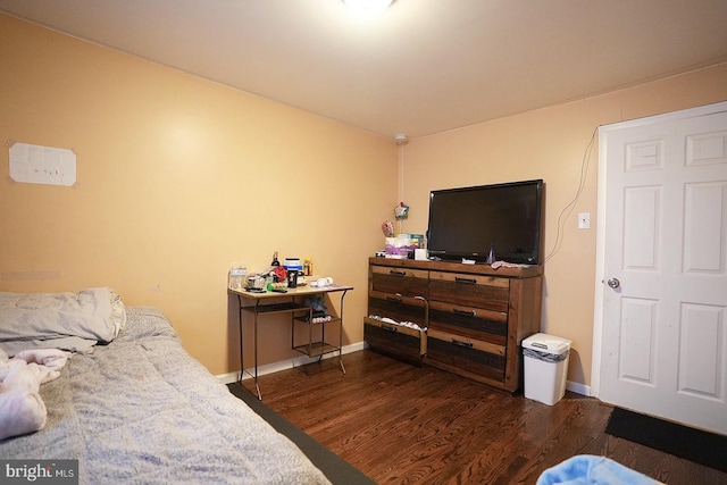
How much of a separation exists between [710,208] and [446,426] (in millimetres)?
2246

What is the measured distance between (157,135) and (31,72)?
68 centimetres

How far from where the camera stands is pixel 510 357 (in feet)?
8.69

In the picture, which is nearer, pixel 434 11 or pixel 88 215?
pixel 434 11

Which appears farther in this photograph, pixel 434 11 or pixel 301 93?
pixel 301 93

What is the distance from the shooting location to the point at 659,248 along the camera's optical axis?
94.4 inches

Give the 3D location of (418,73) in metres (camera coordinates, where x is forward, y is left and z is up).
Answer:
(2.44, -0.40, 1.23)

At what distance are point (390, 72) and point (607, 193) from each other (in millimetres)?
1919

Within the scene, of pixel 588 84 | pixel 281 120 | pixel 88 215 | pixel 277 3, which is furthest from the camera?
pixel 281 120

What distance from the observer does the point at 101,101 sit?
2188mm

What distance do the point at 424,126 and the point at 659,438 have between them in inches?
122

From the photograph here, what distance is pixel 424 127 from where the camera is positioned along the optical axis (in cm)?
360

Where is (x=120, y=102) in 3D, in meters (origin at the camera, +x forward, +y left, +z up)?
(2.25, 1.63, 0.94)

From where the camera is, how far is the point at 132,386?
1296 millimetres

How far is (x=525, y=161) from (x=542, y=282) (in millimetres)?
1100

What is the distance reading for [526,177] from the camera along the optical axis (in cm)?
306

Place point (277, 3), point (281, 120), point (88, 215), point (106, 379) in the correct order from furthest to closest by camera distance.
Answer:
point (281, 120)
point (88, 215)
point (277, 3)
point (106, 379)

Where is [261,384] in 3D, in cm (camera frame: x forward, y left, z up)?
(278, 84, -118)

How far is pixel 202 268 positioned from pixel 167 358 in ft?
3.74

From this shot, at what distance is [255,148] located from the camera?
9.51 feet

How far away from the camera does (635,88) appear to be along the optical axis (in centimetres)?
252

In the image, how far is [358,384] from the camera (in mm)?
2818

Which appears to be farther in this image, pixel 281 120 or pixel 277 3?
pixel 281 120
